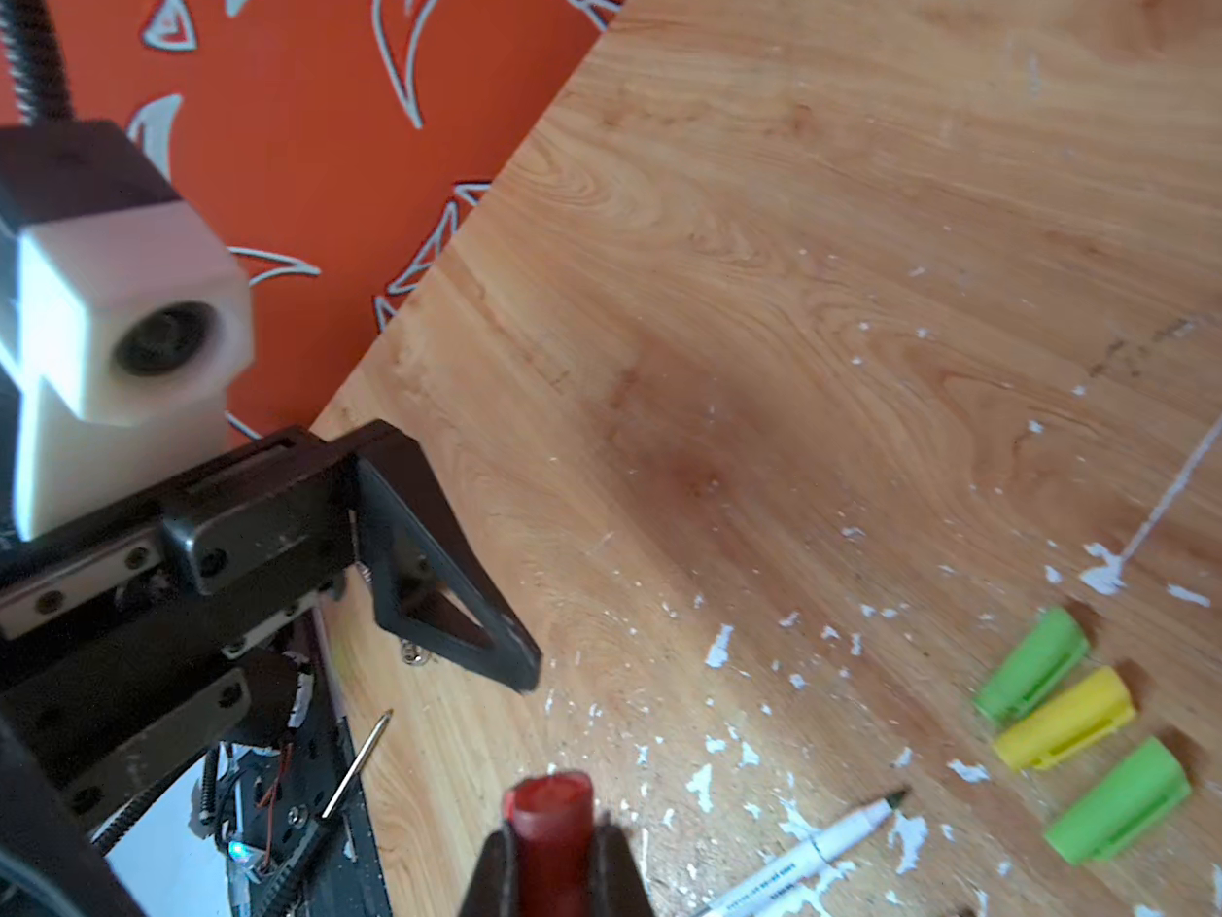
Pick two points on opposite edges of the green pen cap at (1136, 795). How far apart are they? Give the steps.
True size ≈ 4.1 cm
Edges: (1065, 860), (1176, 759)
Size in the image = √((1176 - 1065)² + (860 - 759)²) = 150 px
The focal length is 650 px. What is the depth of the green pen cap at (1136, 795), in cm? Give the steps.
Depth = focal length · true size / size in the image = 650 · 4.1 / 150 = 17.8 cm
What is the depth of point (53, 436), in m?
0.151
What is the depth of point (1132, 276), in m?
0.250
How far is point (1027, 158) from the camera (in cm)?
29.5
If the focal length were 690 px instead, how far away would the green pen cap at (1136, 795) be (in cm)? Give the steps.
Depth = focal length · true size / size in the image = 690 · 4.1 / 150 = 18.9 cm
